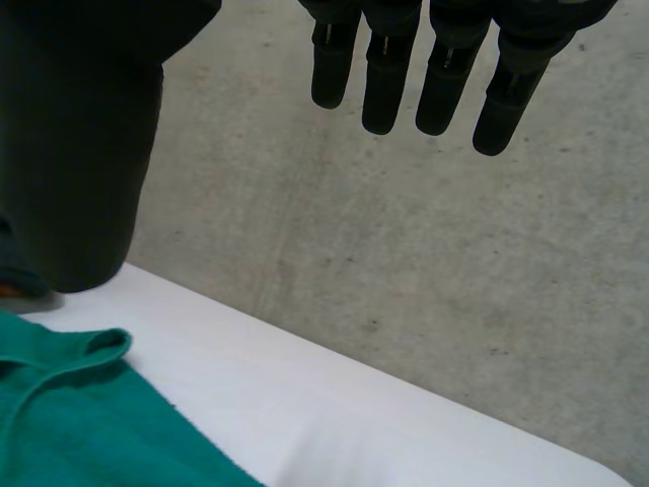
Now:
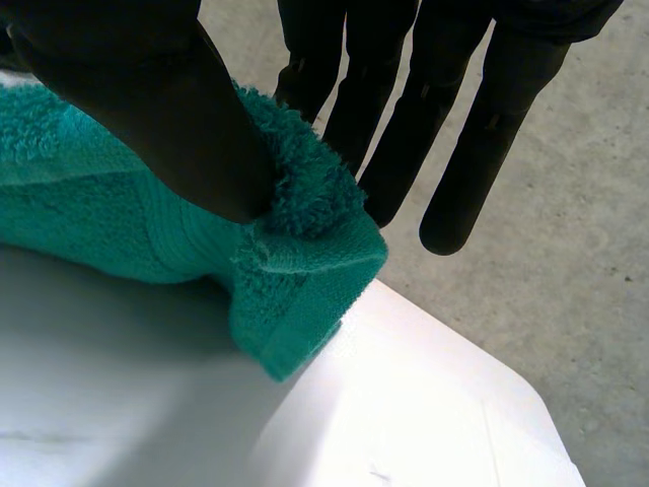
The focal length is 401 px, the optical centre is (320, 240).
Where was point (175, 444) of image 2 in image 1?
out of view
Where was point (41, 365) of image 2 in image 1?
out of view
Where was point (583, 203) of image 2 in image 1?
[608, 290]
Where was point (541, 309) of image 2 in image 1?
[602, 395]
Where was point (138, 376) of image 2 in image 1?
out of view
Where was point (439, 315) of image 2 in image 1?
[506, 417]
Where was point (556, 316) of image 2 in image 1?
[619, 398]
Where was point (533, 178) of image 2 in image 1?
[556, 276]
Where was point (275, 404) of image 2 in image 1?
out of view
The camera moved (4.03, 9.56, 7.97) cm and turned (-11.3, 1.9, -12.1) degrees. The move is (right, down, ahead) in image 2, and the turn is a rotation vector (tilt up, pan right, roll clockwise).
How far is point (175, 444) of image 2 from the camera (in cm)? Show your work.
In image 1: out of view, so can't triangulate
Estimated depth ≈ 23.3 cm
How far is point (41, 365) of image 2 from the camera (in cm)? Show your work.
In image 1: out of view, so can't triangulate
Estimated depth ≈ 22.8 cm
